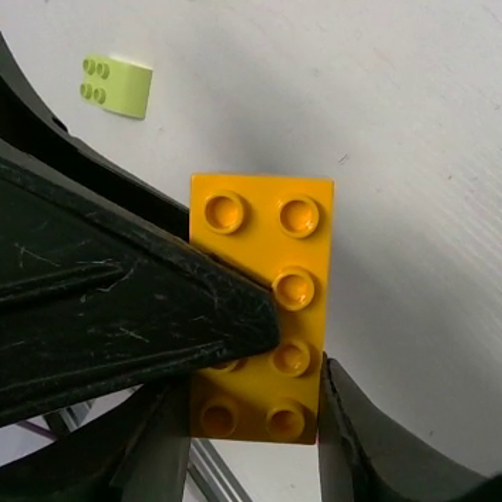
(1) Measured side to side, is the pale green lego at [117, 86] larger than 5 cm?
Solution: no
(2) How far is the yellow lego at [266, 225] away from the pale green lego at [117, 86]?
Solution: 28.9 cm
(3) The yellow lego at [266, 225] or the pale green lego at [117, 86]: which one is farther away from the camera?
Solution: the pale green lego
